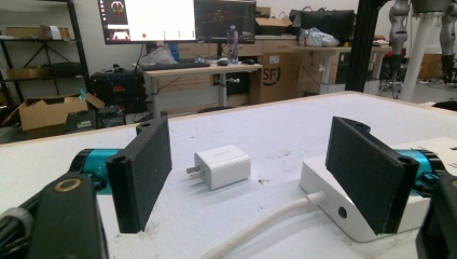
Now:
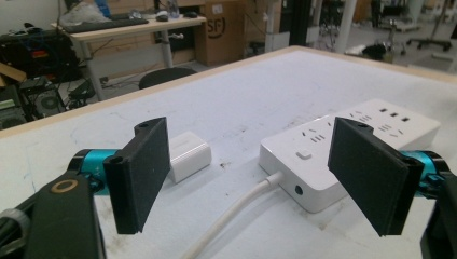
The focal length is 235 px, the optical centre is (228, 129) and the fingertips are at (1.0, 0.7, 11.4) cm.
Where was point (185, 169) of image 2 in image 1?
[222, 177]
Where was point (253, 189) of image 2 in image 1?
[289, 204]
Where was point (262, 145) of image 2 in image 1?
[305, 163]
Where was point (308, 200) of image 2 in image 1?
[353, 225]
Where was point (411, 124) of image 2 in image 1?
out of view
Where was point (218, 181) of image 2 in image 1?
[254, 195]
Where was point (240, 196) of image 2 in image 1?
[275, 209]
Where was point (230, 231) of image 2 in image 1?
[260, 242]
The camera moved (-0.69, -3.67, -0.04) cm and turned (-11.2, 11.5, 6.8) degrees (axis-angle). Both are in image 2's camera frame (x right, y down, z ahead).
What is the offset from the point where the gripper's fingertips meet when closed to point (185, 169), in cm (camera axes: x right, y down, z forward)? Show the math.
Same point in image 1: (222, 177)
Lens distortion: small
Without the rotation = (222, 177) rotated by (11.2, -11.5, -6.8) degrees = (178, 134)
Parallax in y = 134 - 169 = -35 px
Pixels from centre = 134 - 129 = 5 px
Depth = (focal length · move down - pixels from centre · move ahead) / parallax = (235 · (-3.67) - 5 · (-0.04)) / (-35) = (-862.45 - (-0.2)) / (-35) = -862.25 / (-35) = 24.6 cm
Right of the camera = (x - centre x) · depth / focal length = (185 - 228) · 24.6 / 235 = -4.5 cm
Down from the camera = (y - centre y) · depth / focal length = (169 - 129) · 24.6 / 235 = 4.2 cm
From the fingertips = (right, down, depth) - fingertips = (-4.5, 4.2, 24.6) - (1.0, 0.7, 11.4) = (-5.5, 3.5, 13.2) cm
Is that point where the fingertips would close? no
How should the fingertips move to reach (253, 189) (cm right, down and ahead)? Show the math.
Same point in image 1: (289, 204)
Lens distortion: small
Without the rotation = (289, 204) rotated by (11.2, -11.5, -6.8) degrees = (244, 150)
Parallax in y = 150 - 189 = -39 px
Pixels from centre = 150 - 129 = 21 px
Depth = (focal length · move down - pixels from centre · move ahead) / parallax = (235 · (-3.67) - 21 · (-0.04)) / (-39) = (-862.45 - (-0.84)) / (-39) = -861.61 / (-39) = 22.1 cm
Right of the camera = (x - centre x) · depth / focal length = (253 - 228) · 22.1 / 235 = 2.4 cm
Down from the camera = (y - centre y) · depth / focal length = (189 - 129) · 22.1 / 235 = 5.6 cm
From the fingertips = (right, down, depth) - fingertips = (2.4, 5.6, 22.1) - (1.0, 0.7, 11.4) = (1.4, 4.9, 10.7) cm
Is that point where the fingertips would close? no
